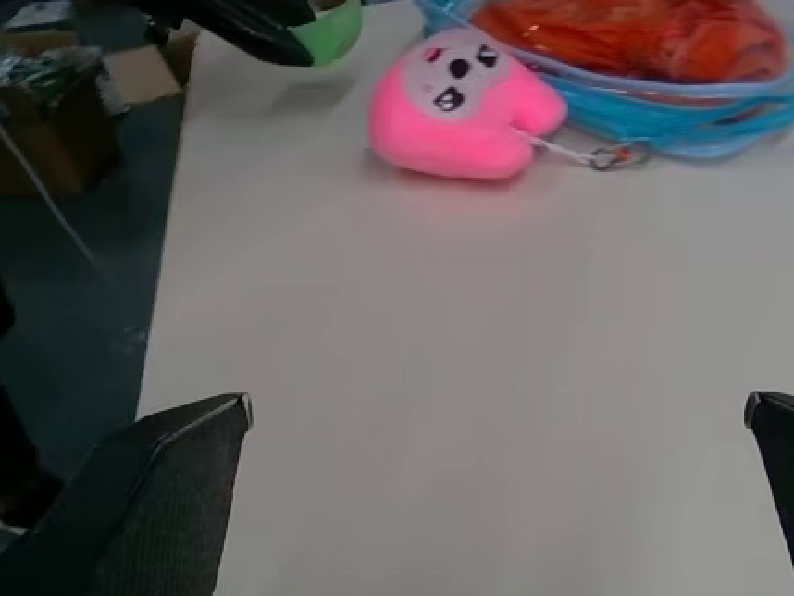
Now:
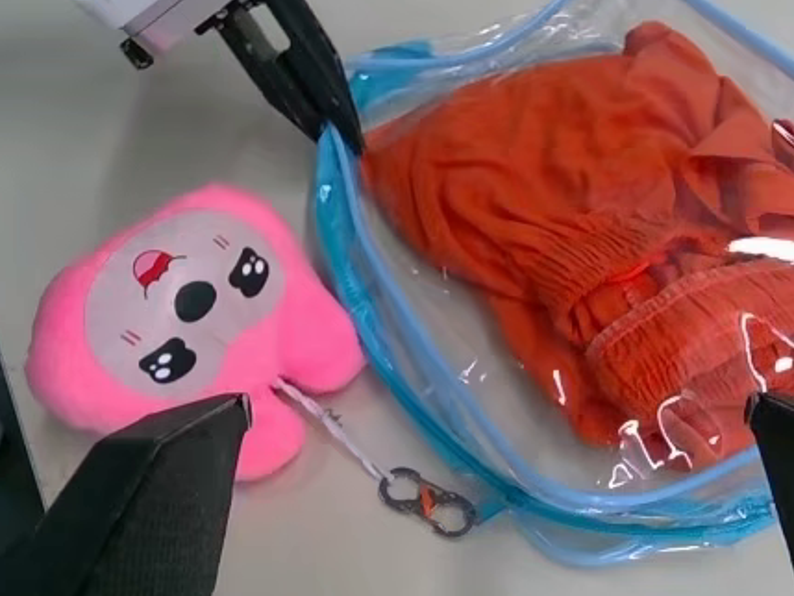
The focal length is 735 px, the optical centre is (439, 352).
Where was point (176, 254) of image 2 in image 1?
moved
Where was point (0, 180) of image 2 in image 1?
[203, 320]
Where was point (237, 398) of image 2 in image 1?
on the gripper
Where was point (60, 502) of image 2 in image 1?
on the gripper
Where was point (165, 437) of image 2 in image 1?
on the gripper
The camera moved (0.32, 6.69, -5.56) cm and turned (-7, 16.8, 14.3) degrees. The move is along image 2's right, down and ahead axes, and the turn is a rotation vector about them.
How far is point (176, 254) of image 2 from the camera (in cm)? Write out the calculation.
Match in image 1: it moved, so can't triangulate
Depth ~ 22.7 cm
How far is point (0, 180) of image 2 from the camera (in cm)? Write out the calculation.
Match in image 1: (203, 320)
Lens distortion: small
Without the rotation = (203, 320) rotated by (7, -16.8, -14.3) degrees = (-82, 317)
Disparity in y = 317 - 180 = 137 px
Pixels from centre = 317 - 352 = -35 px
Depth = (focal length * move down - pixels from centre * move ahead) / disparity = (735 * 6.69 - (-35) * (-5.56)) / 137 = (4917.15 - 194.6) / 137 = 4722.55 / 137 = 34.5 cm
